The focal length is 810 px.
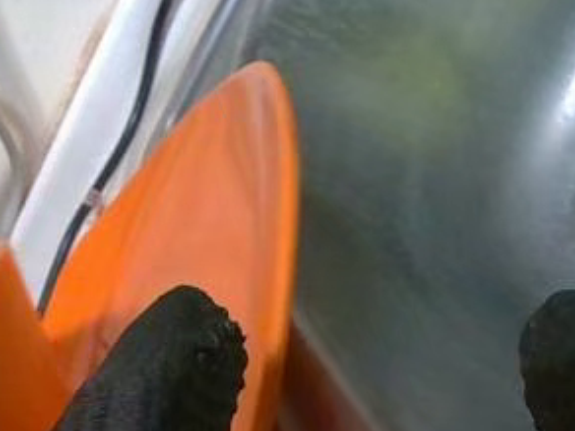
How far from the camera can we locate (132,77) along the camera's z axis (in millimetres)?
445

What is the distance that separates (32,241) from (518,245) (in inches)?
10.84

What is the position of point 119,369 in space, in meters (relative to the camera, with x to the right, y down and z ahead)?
(-0.017, 0.016, 0.083)

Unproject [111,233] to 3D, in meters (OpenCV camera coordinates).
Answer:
(-0.069, 0.007, 0.317)

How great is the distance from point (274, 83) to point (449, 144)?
0.195m

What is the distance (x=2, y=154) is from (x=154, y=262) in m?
0.231

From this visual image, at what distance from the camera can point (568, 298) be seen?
0.098m

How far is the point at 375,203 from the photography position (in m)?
0.331

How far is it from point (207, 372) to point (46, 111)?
396 mm

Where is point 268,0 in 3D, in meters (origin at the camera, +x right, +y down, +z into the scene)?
(-0.008, -0.091, 0.350)

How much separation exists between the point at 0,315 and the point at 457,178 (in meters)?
0.236

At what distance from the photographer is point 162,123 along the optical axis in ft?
1.279

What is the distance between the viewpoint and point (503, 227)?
35.6cm

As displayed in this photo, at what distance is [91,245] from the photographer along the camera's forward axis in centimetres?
33.2

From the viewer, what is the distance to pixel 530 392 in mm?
100

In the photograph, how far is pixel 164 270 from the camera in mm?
253

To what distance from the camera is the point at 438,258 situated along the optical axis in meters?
0.327
